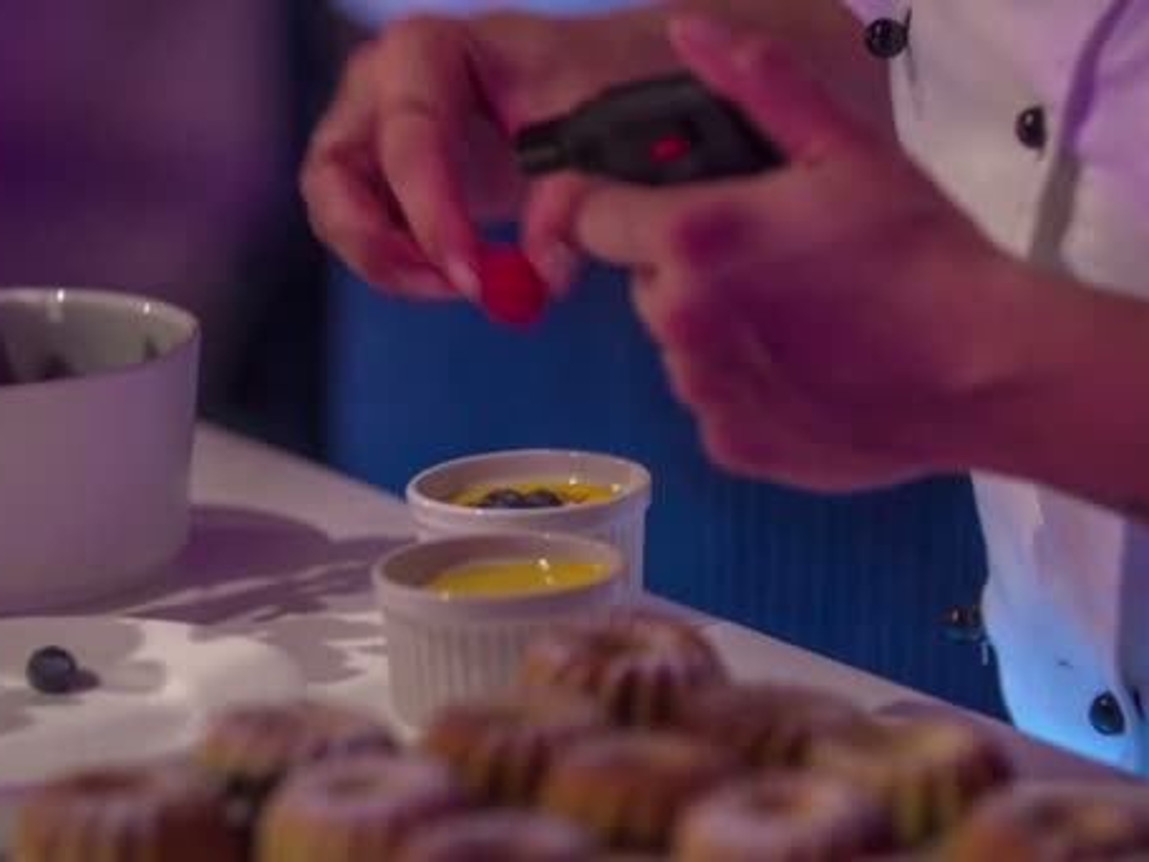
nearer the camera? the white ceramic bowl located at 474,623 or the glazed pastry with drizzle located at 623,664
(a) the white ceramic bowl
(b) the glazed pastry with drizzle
(b) the glazed pastry with drizzle

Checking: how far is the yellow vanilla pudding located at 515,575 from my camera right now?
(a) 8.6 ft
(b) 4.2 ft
(b) 4.2 ft

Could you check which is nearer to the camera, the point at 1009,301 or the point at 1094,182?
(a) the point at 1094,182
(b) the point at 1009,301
(b) the point at 1009,301

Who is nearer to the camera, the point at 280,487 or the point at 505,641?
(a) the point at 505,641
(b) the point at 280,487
(a) the point at 505,641

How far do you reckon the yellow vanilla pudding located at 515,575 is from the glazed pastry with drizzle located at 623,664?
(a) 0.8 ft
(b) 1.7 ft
(a) 0.8 ft

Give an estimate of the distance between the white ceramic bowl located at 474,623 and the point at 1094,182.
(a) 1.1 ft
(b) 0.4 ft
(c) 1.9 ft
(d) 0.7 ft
(a) 1.1 ft

